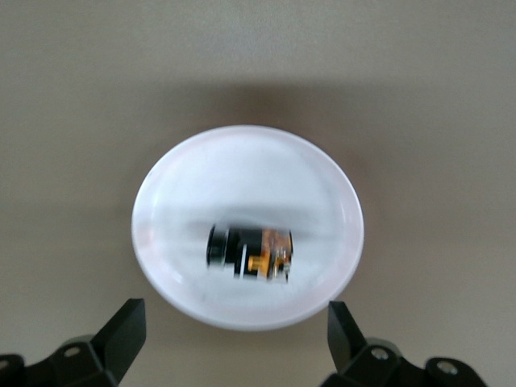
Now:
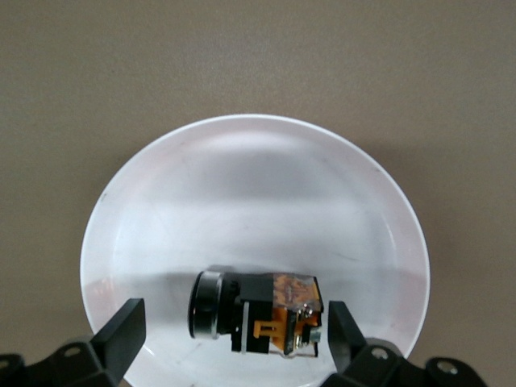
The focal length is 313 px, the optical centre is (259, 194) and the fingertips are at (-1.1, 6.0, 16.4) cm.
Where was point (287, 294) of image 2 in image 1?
[270, 242]
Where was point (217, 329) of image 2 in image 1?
[225, 261]
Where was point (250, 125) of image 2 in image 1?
[252, 132]
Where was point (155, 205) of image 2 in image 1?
[182, 179]
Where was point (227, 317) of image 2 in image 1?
[232, 255]
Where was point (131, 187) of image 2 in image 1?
[165, 168]
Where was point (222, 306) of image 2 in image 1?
[229, 248]
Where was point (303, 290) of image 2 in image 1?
[281, 240]
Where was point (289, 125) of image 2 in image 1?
[279, 135]
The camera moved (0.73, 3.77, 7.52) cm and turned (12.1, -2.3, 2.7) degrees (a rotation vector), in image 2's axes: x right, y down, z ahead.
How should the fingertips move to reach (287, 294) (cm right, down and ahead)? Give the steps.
Same point in image 1: (270, 242)
Lens distortion: small
With the camera's turn undone = (270, 242) rotated by (-12.1, 2.3, -2.7) degrees = (288, 312)
Parallax in y = 312 - 294 = 18 px
Pixels from centre = 312 - 194 = 118 px
Depth = (focal length * move down - pixels from centre * move ahead) / parallax = (313 * 3.77 - 118 * 7.52) / 18 = (1180.01 - 887.36) / 18 = 292.65 / 18 = 16.3 cm
Right of the camera = (x - centre x) * depth / focal length = (287 - 259) * 16.3 / 313 = 1.5 cm
Down from the camera = (y - centre y) * depth / focal length = (294 - 194) * 16.3 / 313 = 5.2 cm
From the fingertips = (right, down, depth) - fingertips = (1.5, 5.2, 16.3) - (-1.1, 6.0, 16.4) = (2.6, -0.8, -0.1) cm
Would the fingertips close on that exact spot? maybe
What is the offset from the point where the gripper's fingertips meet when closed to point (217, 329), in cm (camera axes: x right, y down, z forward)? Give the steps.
Same point in image 1: (225, 261)
Lens distortion: small
With the camera's turn undone = (225, 261) rotated by (-12.1, 2.3, -2.7) degrees = (241, 336)
Parallax in x = 241 - 217 = 24 px
Pixels from centre = 241 - 259 = -18 px
Depth = (focal length * move right - pixels from centre * move ahead) / parallax = (313 * 0.73 - (-18) * 7.52) / 24 = (228.49 - (-135.36)) / 24 = 363.85 / 24 = 15.2 cm
Right of the camera = (x - centre x) * depth / focal length = (217 - 259) * 15.2 / 313 = -2.0 cm
Down from the camera = (y - centre y) * depth / focal length = (329 - 194) * 15.2 / 313 = 6.6 cm
From the fingertips = (right, down, depth) - fingertips = (-2.0, 6.6, 15.2) - (-1.1, 6.0, 16.4) = (-0.9, 0.6, -1.2) cm
Would the fingertips close on that exact spot? yes
